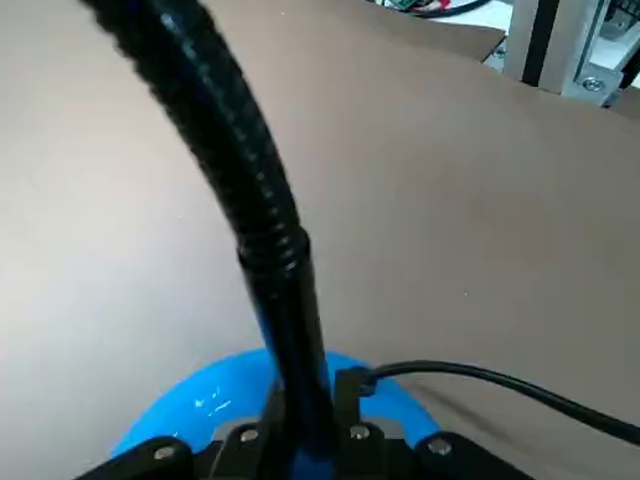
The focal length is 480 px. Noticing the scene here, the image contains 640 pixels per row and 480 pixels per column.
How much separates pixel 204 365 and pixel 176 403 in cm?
2.3

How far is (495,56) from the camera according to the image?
0.935 feet

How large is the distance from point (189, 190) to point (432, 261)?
13.7cm

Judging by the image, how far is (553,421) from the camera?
17.3cm

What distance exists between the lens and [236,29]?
0.348 meters

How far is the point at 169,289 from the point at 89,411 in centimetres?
5.9

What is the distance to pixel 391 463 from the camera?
100 millimetres

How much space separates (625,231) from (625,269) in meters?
0.021

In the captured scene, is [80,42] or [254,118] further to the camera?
[80,42]

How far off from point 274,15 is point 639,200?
0.272 metres

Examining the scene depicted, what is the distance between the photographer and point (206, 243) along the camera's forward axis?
0.244m

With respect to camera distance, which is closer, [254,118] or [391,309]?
[254,118]

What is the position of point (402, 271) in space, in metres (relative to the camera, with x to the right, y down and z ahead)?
(0.038, 0.014, 0.217)

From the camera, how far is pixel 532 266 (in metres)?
0.208

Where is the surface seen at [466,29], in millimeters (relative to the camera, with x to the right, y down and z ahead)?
(97, -139, 306)

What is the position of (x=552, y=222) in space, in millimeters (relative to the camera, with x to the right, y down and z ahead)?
(109, -8, 219)

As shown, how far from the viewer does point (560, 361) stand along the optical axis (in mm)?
184

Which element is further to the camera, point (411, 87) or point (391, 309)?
point (411, 87)

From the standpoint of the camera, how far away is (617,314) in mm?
191

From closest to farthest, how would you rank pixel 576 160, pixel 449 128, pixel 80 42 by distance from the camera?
pixel 576 160, pixel 449 128, pixel 80 42

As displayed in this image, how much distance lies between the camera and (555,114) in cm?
25.5

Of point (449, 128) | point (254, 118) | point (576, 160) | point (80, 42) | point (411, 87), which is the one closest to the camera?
point (254, 118)

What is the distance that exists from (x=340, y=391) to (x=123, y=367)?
118 millimetres
